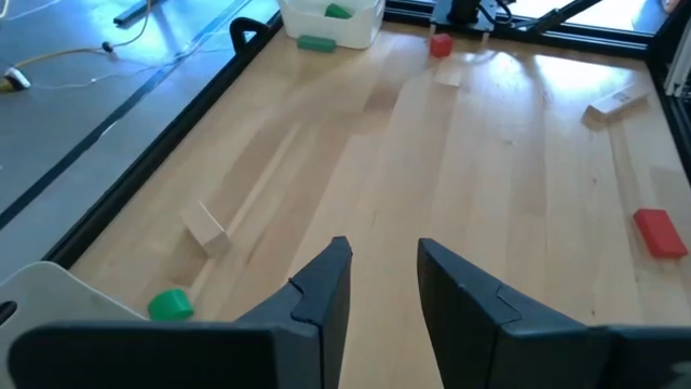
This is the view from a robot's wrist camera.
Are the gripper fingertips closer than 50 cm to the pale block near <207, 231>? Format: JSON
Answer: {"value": true}
